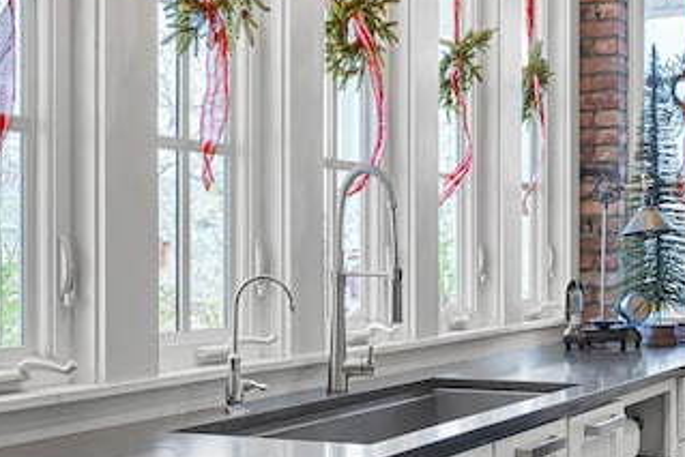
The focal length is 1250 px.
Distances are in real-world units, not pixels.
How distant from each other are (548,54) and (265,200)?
81.6 inches

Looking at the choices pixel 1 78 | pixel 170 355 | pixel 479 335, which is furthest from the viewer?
pixel 479 335

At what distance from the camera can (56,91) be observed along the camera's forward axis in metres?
2.55

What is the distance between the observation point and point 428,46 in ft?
12.7

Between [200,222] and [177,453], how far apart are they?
903 millimetres

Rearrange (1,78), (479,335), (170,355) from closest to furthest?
(1,78), (170,355), (479,335)

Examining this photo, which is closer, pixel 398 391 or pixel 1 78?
pixel 1 78

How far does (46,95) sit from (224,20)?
0.58 m

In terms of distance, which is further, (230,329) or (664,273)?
(664,273)

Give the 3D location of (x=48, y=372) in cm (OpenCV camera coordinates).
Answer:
(-57, 28, 250)

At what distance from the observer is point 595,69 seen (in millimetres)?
5014

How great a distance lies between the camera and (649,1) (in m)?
5.09

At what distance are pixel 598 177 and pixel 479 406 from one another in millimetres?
1974

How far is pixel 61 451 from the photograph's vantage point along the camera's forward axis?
2.25 metres

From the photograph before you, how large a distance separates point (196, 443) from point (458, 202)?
6.84 ft

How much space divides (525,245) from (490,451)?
229cm

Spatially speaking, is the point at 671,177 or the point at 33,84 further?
the point at 671,177

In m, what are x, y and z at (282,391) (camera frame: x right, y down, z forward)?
(-0.15, 0.40, 3.10)

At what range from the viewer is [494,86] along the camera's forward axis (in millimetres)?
4382

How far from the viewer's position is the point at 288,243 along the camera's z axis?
318cm

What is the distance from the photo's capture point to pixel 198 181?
9.81 ft

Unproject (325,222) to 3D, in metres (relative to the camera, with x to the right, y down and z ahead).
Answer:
(-0.04, -0.02, 3.40)

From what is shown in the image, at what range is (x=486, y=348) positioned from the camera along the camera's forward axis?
4.22 meters
